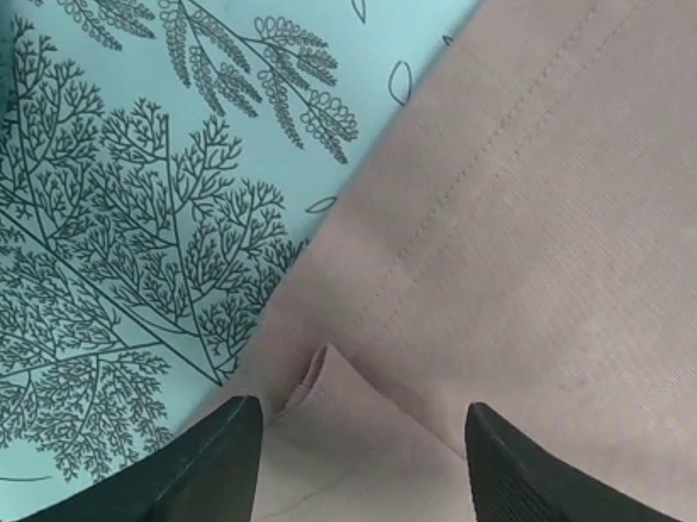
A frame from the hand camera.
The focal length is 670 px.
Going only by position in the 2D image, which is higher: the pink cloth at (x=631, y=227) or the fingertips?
The pink cloth at (x=631, y=227) is higher in the 2D image.
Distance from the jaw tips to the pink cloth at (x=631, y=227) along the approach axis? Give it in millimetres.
Around 35 mm forward.
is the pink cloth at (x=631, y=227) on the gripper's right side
Yes.
